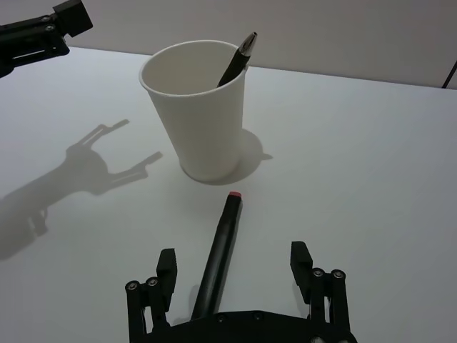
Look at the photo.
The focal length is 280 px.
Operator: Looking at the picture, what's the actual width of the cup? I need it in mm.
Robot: 75mm.
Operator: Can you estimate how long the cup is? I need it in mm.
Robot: 126mm.
